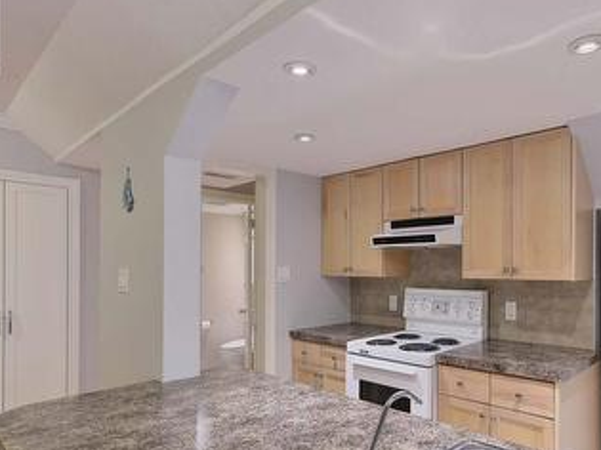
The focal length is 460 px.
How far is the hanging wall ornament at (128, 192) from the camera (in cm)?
222.0
